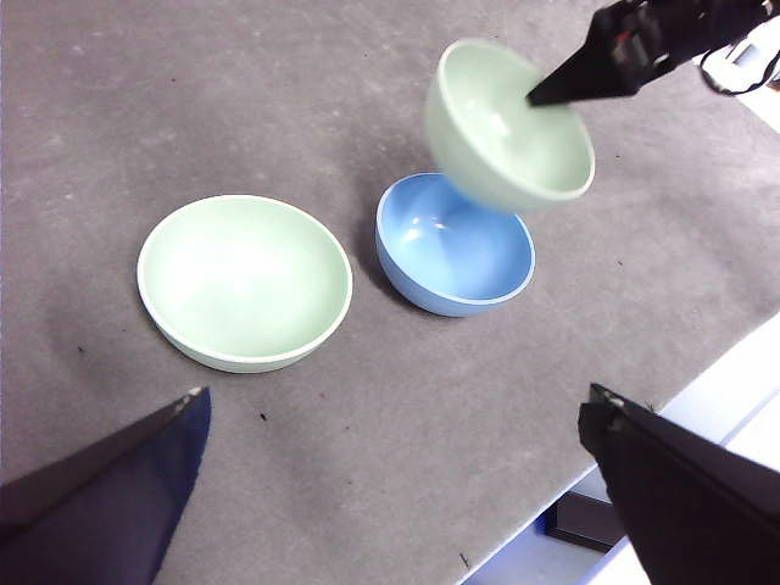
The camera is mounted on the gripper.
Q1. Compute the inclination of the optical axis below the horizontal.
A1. roughly 51°

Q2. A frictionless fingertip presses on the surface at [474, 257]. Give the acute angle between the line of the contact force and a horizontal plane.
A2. roughly 56°

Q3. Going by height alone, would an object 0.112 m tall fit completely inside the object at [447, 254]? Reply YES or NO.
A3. NO

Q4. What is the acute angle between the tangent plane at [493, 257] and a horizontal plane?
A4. roughly 53°

